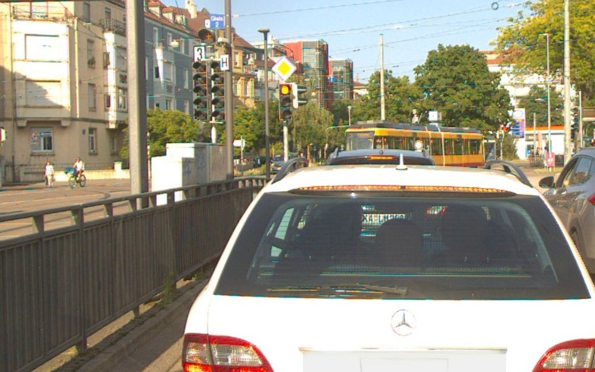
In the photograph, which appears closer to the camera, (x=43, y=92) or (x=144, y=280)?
(x=144, y=280)

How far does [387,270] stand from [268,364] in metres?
0.54

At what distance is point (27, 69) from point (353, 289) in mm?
75544

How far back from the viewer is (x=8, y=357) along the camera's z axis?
17.6 ft

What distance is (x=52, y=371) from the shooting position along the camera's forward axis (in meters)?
6.17

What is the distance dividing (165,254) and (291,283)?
5688 millimetres

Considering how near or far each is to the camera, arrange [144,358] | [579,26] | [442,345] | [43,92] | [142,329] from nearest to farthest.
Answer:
1. [442,345]
2. [144,358]
3. [142,329]
4. [579,26]
5. [43,92]

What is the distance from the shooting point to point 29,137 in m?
73.2

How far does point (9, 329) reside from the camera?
5393mm

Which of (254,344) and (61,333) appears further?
(61,333)

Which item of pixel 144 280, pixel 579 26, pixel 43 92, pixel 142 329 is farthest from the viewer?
pixel 43 92

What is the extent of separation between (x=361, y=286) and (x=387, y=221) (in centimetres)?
24

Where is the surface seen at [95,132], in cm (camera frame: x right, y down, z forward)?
(-1625, -417, 8156)

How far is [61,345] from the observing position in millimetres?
6205

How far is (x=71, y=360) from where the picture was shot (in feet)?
21.3

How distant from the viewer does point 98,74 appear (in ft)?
268

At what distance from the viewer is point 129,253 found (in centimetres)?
788

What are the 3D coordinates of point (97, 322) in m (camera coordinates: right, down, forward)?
(-1.36, 0.89, 6.92)

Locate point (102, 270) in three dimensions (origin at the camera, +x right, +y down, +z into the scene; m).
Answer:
(-1.37, 0.56, 7.12)

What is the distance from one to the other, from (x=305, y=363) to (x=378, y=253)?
1.45ft

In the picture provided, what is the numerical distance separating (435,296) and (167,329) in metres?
5.07

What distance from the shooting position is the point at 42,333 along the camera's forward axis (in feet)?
19.3

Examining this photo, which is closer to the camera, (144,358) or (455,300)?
(455,300)
